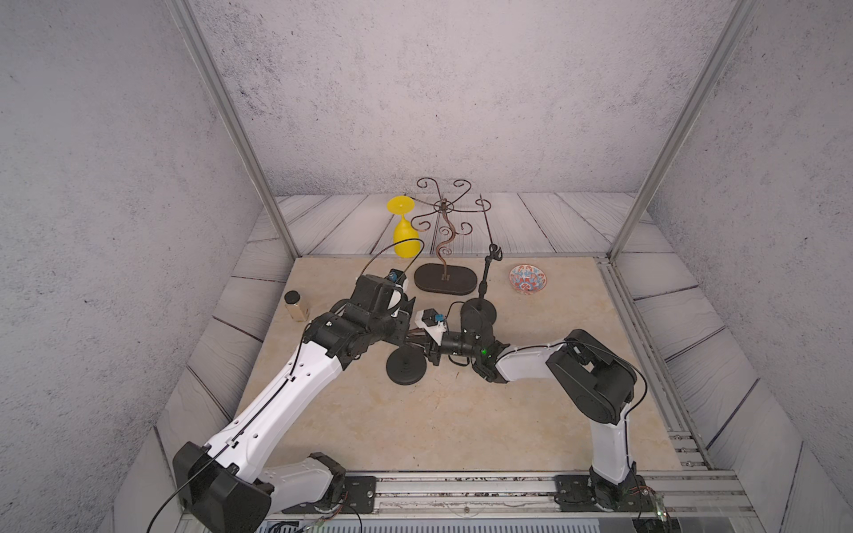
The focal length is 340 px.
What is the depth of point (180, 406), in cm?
71.7
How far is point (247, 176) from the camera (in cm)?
98.2
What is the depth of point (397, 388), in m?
0.911
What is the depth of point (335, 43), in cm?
77.4
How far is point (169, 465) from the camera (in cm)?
68.6
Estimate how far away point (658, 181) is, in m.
1.009
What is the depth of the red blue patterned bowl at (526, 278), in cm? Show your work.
Edges: (511, 286), (542, 270)
Real span ~ 11.4 cm
Span in pixels = sqrt((542 - 511)**2 + (286 - 270)**2) = 35 px
Depth = focal length * real span / span in pixels = 340 * 11.4 / 35 = 110.7 cm
